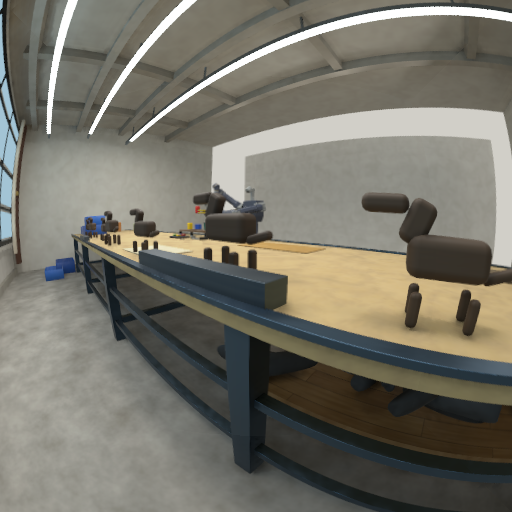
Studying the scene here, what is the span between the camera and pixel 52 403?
0.845 m

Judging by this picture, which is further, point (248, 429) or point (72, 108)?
point (72, 108)

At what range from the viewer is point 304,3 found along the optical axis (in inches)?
57.98

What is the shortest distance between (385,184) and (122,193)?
8318 millimetres

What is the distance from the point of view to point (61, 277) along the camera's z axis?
11.797 ft

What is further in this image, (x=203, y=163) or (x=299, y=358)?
(x=203, y=163)

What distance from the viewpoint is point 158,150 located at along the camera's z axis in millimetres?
6673

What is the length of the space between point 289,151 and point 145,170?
218.64 inches

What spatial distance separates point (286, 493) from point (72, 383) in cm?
155.3

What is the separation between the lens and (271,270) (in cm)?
101.9

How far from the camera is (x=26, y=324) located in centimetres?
166.1

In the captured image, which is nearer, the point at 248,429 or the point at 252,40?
the point at 248,429

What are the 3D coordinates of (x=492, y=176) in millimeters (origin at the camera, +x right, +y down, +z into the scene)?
(7085, -2381, 3898)

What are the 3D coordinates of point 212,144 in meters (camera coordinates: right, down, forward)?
(-1.681, -4.307, 8.022)

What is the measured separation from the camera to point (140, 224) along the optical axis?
1.371 m

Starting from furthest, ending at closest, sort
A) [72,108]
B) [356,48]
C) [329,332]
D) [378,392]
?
[72,108] > [356,48] > [378,392] > [329,332]

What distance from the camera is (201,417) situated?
1.079 m

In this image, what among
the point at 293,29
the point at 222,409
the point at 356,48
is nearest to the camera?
the point at 222,409

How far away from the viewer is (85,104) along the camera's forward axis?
3307 millimetres

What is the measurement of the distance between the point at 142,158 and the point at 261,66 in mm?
4876

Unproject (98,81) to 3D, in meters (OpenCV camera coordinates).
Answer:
(-2.926, -3.242, 2.640)

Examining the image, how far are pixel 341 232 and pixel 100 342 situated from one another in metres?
7.617

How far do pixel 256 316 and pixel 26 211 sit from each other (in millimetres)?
7019
